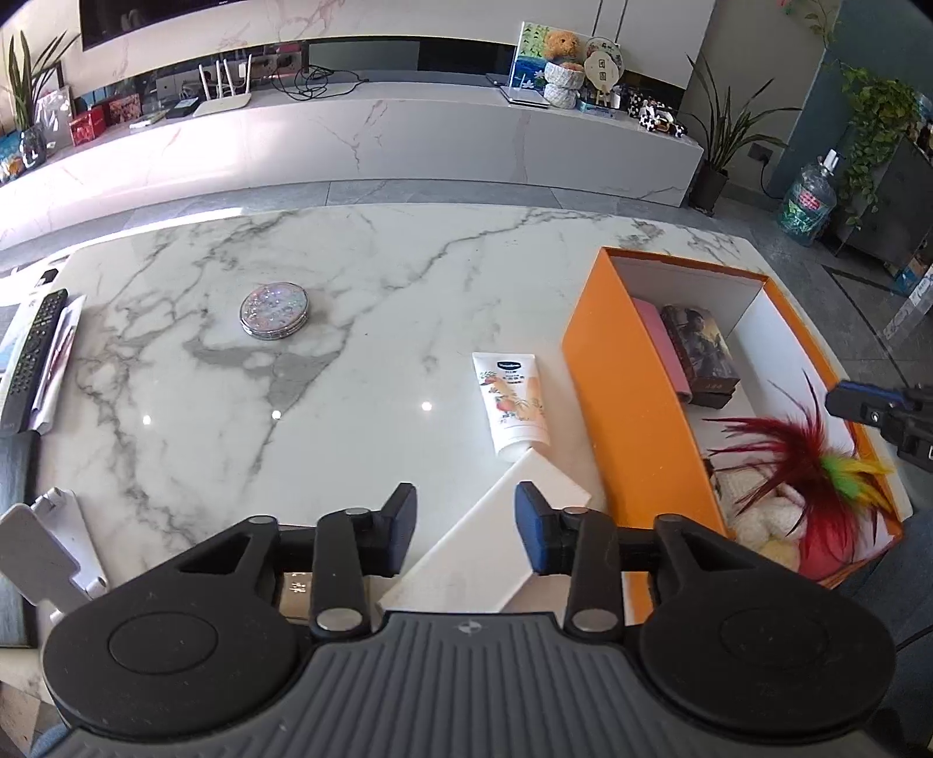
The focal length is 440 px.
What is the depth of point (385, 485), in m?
0.302
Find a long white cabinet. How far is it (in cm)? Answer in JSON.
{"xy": [409, 146], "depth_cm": 124.6}
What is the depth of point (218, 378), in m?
0.333
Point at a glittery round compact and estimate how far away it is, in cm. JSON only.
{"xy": [274, 311], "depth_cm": 37.1}
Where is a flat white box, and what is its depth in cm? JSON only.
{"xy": [496, 543], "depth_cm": 25.8}
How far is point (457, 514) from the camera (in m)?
0.296
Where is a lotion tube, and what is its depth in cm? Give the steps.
Pixel: (514, 403)
Edges: (485, 405), (541, 395)
Size in the image = √((541 - 485)² + (405 - 395)²) = 57 px
Real size ≈ 4.6 cm
Distance from the camera = focal length · real size / size in the image = 440 · 4.6 / 57 = 35.5 cm
